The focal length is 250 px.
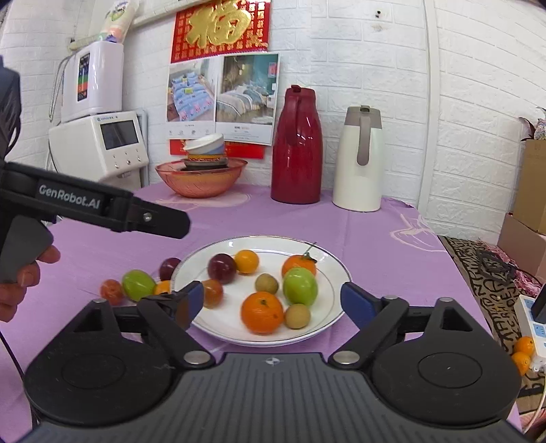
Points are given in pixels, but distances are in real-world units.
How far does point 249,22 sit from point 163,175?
0.527 m

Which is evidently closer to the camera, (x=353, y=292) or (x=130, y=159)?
(x=353, y=292)

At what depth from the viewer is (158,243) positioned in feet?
1.325

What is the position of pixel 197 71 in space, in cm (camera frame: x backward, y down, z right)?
(-68.9, -48.4, -24.6)

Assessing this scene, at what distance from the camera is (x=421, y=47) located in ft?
1.618

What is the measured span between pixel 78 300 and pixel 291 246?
303 millimetres

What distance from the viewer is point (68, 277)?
0.281 metres

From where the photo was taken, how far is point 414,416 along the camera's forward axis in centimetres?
3.3

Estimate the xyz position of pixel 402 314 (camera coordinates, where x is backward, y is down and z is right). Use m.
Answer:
(-0.076, 0.032, 0.044)

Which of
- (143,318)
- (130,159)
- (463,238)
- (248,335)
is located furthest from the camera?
(130,159)

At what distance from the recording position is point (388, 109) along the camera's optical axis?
59.6cm

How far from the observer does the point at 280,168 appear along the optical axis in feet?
2.075

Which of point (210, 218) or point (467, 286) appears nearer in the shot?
point (467, 286)

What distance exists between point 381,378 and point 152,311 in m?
0.072

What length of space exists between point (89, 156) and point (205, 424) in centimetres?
90.5

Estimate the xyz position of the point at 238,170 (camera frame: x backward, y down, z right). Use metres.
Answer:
(-0.636, -0.133, -0.091)

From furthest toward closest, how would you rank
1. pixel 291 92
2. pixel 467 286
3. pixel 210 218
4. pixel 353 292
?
pixel 291 92 → pixel 210 218 → pixel 467 286 → pixel 353 292

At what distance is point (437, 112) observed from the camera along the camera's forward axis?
1.785 feet

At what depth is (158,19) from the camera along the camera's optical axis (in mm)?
659

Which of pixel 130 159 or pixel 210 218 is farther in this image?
pixel 130 159

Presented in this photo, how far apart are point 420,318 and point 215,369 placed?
73 mm

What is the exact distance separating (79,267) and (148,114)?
0.704 m

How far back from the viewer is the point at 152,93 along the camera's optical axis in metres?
0.772
